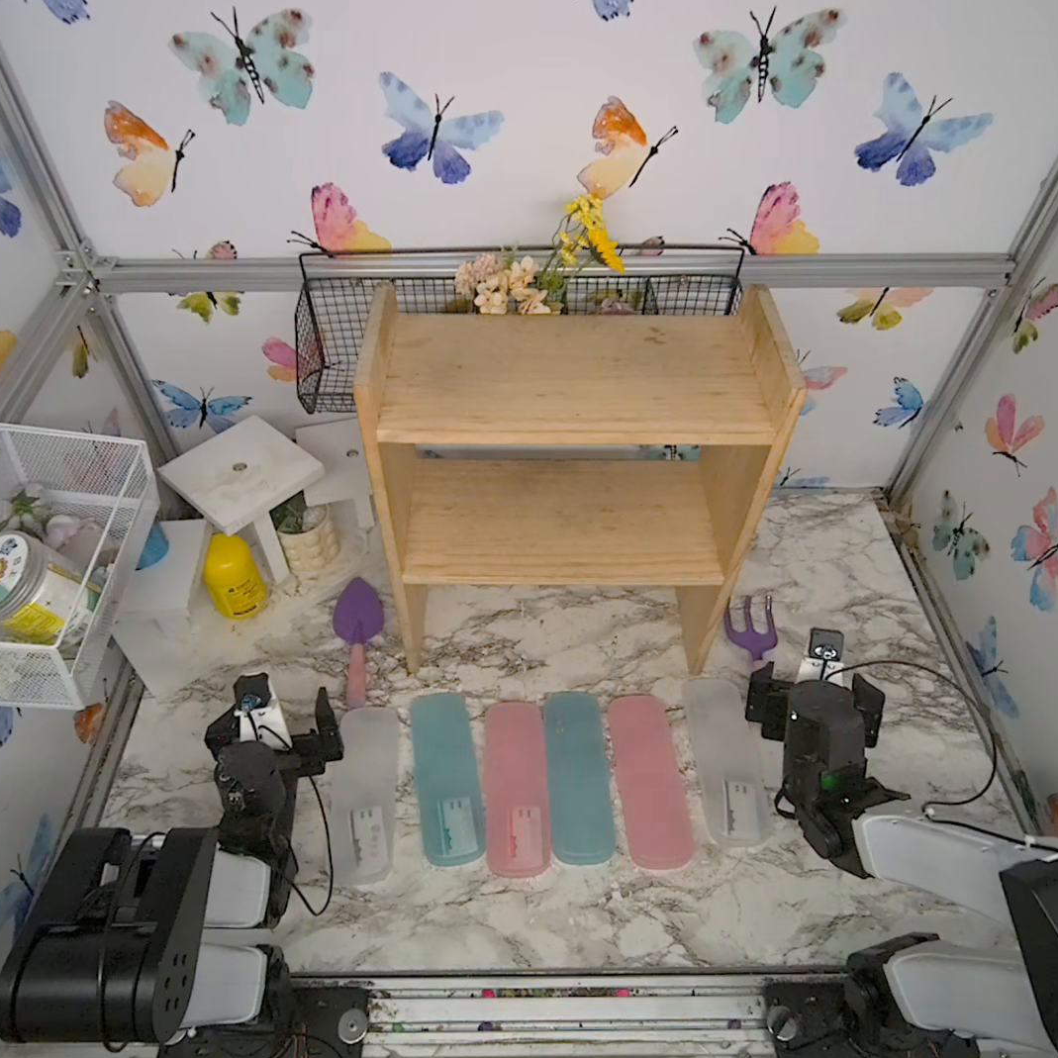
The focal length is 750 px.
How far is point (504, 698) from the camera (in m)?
1.00
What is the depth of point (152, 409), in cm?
111.4
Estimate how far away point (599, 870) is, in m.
0.86
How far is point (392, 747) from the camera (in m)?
0.95
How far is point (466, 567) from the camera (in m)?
0.87
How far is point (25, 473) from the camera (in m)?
0.80
